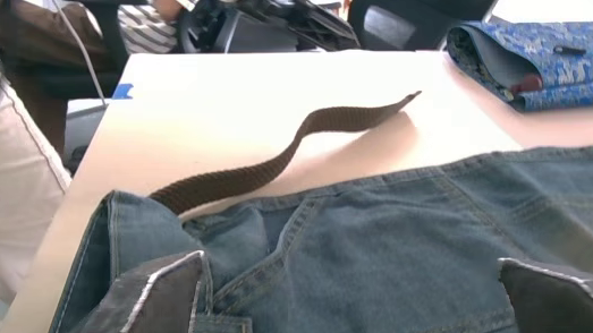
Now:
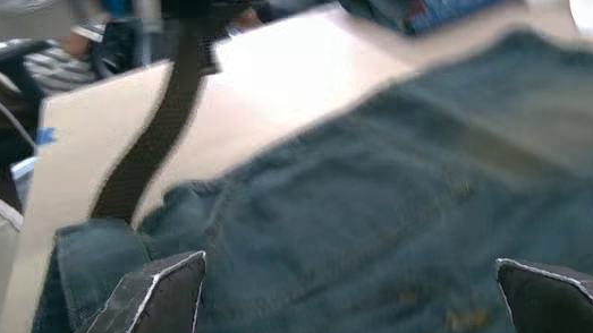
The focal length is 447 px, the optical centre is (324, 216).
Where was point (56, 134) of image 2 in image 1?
[131, 92]
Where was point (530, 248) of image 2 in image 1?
out of view
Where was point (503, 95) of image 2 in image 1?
out of view
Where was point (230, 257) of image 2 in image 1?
[290, 294]
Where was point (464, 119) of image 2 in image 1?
[567, 218]
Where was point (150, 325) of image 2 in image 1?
on the gripper
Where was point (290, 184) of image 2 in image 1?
[368, 229]
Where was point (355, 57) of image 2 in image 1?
[455, 111]
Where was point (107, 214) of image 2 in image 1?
[169, 199]
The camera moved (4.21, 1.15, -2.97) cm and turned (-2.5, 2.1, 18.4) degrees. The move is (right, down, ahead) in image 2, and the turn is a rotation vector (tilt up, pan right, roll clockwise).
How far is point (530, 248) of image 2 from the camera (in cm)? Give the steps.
In image 1: out of view, so can't triangulate
Depth by eye: about 23.8 cm
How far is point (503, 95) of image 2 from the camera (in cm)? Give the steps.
In image 1: out of view, so can't triangulate
Depth by eye: about 37.5 cm
